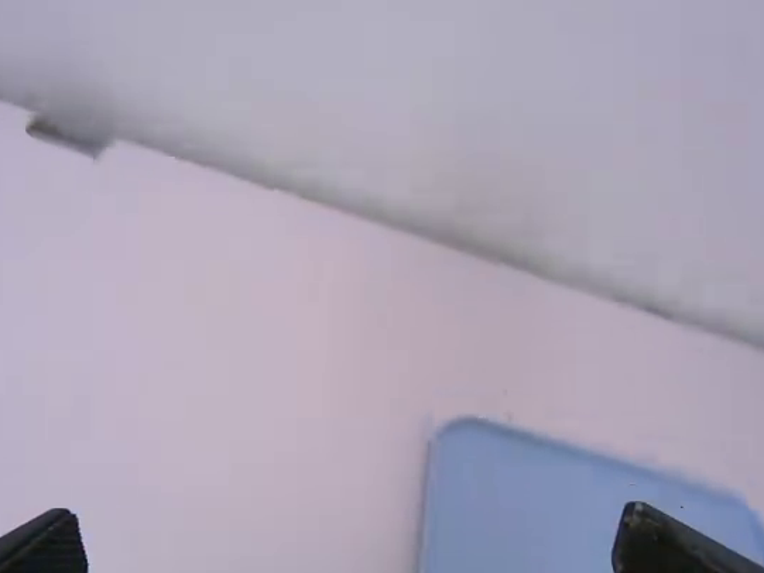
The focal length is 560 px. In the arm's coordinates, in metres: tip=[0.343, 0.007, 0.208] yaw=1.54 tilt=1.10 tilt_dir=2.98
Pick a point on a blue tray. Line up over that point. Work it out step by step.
Blue tray: at (540, 553)
Going straight down, the gripper lands: below the picture
Error right in the picture ≈ 0.195 m
Error up in the picture ≈ 0.071 m
Picture right, in the arm's axes = (cos(yaw), sin(yaw)) = (cos(1.54), sin(1.54)) = (0.031, 1.000)
Picture up, in the arm's axes = (-sin(yaw), cos(yaw)) = (-1.000, 0.031)
Move = error right * picture right + error up * picture up = 0.195 * (0.031, 1.000) + 0.071 * (-1.000, 0.031) = (-0.065, 0.197) m
Goal = tip + move = (0.343, 0.007) + (-0.065, 0.197) = (0.278, 0.204) m
Length of the move = sqrt((-0.065)^2 + 0.197^2) = 0.207 m
Lined up to begin with (within 0.02 m)? 0.207 >= 0.02, so no
